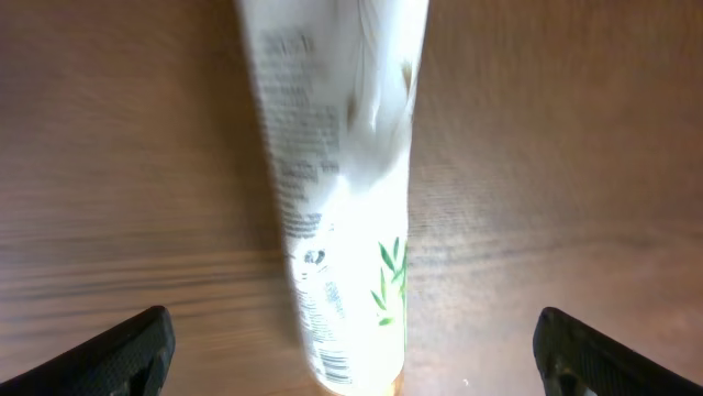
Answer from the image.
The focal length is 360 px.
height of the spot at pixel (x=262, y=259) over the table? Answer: around 0.0 centimetres
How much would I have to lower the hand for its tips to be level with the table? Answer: around 7.9 centimetres
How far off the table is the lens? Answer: around 14.9 centimetres
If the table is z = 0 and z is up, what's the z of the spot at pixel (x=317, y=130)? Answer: around 3.9 centimetres
